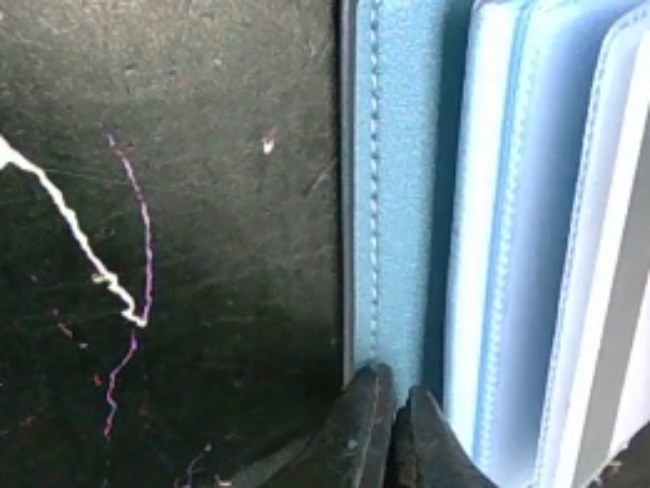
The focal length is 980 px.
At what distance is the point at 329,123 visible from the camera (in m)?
0.121

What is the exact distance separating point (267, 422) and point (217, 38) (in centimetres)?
6.0

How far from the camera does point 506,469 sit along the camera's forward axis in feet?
0.516

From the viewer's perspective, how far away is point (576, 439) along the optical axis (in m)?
0.164

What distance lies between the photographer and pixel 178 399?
130 mm

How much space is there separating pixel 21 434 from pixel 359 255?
0.154ft

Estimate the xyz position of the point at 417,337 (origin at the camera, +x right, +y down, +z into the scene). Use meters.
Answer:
(0.014, 0.014, 0.142)

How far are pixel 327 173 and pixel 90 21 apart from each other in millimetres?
37

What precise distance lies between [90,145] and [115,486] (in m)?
0.051

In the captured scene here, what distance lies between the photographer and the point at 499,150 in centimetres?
12.2

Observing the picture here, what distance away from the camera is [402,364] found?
0.145 meters

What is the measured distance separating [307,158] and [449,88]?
20 millimetres

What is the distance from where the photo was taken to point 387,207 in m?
0.127

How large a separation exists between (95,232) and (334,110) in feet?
0.105

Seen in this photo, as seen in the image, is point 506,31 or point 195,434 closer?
point 506,31

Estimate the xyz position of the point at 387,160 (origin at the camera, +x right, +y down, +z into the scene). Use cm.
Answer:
(0.8, -1.0, 12.3)

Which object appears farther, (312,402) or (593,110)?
(312,402)

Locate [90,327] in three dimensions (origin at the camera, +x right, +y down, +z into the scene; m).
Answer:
(-0.027, 0.010, 0.117)

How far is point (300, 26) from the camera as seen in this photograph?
0.366 ft

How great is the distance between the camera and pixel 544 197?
0.127m
